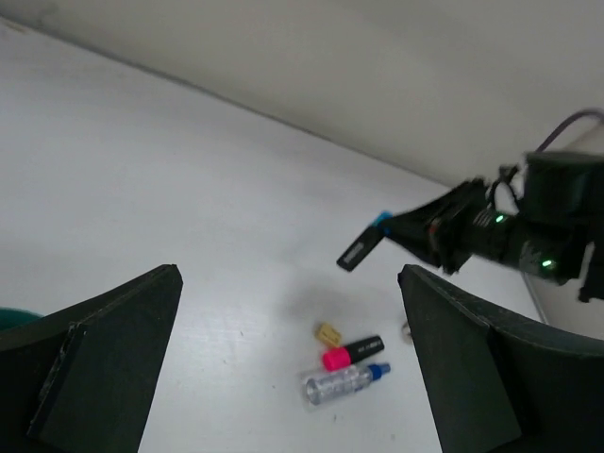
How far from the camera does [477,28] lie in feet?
1.988

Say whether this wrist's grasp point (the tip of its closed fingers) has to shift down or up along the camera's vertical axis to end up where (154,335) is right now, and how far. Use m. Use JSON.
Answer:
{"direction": "down", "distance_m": 0.019}

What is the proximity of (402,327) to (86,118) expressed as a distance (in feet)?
1.822

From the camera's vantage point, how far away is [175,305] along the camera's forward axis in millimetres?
145

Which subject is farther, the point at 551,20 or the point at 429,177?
the point at 429,177

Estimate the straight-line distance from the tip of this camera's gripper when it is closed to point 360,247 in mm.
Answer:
310

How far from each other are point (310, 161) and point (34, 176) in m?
0.425

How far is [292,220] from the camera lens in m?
0.590

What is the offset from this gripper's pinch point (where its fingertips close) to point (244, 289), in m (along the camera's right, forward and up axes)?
(-0.072, 0.334, -0.059)

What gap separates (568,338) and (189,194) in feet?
1.640

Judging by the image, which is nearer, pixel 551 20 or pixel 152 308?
pixel 152 308

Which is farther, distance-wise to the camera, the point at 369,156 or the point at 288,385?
the point at 369,156

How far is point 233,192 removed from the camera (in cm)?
56.3

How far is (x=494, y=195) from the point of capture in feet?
1.402

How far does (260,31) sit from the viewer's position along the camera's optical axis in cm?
59.4

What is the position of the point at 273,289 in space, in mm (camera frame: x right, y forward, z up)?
(-43, 505, -78)

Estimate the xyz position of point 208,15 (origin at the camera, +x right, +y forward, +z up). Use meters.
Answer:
(-0.150, 0.570, 0.337)

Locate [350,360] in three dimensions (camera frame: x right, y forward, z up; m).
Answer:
(0.061, 0.485, -0.169)

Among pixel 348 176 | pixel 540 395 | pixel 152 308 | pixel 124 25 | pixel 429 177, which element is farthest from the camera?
pixel 429 177

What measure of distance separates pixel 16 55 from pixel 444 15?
0.634 meters

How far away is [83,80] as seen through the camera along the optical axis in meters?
0.536

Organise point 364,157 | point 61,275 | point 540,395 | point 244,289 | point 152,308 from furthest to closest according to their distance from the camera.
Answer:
point 364,157 → point 244,289 → point 61,275 → point 152,308 → point 540,395

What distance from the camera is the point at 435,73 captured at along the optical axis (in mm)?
671

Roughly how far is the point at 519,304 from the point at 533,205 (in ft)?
1.791

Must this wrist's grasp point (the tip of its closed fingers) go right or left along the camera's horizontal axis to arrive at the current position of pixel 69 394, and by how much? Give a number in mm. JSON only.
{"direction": "left", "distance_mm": 46}

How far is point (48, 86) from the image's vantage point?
50.1 centimetres

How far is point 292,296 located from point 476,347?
1.430 feet
